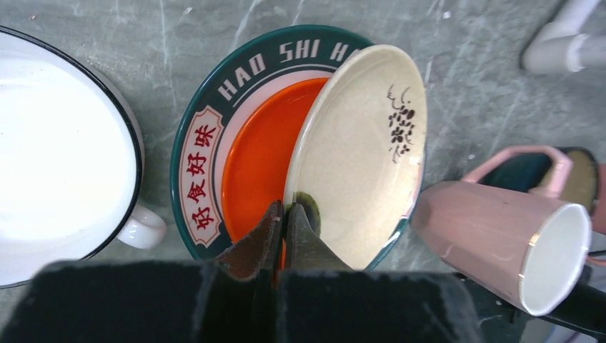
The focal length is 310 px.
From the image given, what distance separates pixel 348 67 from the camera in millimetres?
147

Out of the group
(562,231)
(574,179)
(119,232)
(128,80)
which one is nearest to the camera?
(119,232)

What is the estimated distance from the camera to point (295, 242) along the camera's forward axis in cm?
9.3

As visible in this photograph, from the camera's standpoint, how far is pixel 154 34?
0.585 ft

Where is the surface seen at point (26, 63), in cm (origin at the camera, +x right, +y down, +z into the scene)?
(-13.2, -5.3, 14.6)

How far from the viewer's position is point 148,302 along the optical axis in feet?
0.104

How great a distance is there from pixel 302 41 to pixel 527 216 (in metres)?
0.190

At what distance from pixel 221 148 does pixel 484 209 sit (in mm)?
198

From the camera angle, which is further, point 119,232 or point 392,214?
point 392,214

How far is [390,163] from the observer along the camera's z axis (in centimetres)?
23.7

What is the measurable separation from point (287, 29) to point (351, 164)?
9.4cm

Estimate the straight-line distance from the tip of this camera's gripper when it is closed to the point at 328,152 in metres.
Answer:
0.047

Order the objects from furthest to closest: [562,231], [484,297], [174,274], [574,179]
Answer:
[484,297] > [574,179] > [562,231] > [174,274]

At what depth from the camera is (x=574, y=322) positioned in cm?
40.8

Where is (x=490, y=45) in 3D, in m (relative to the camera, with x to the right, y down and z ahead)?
(0.185, -0.126, 0.300)

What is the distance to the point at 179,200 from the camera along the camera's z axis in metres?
0.183

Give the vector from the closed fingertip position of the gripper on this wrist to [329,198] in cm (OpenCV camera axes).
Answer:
(2.3, -0.2, 4.5)

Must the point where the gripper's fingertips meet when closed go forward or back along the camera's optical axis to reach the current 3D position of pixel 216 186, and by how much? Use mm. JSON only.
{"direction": "forward", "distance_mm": 48}

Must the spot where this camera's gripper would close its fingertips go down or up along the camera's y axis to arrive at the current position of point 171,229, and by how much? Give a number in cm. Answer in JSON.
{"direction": "down", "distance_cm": 2.0}

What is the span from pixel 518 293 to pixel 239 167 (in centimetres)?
20.2

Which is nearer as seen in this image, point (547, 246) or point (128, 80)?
point (128, 80)

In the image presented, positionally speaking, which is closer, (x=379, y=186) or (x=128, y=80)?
(x=128, y=80)

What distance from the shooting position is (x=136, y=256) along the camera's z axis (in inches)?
7.90

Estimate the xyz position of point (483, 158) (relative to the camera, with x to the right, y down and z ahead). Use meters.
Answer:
(0.197, -0.016, 0.333)

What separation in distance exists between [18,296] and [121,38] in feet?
0.527

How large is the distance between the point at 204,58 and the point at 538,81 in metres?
0.365

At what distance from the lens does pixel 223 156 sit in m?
0.194
